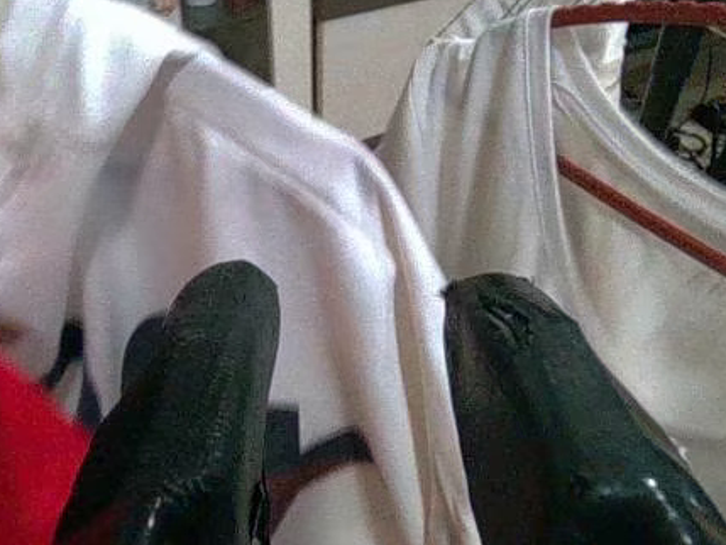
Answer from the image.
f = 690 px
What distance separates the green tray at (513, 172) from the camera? not found
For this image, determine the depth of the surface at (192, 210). 19.8 cm
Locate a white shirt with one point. (232, 197)
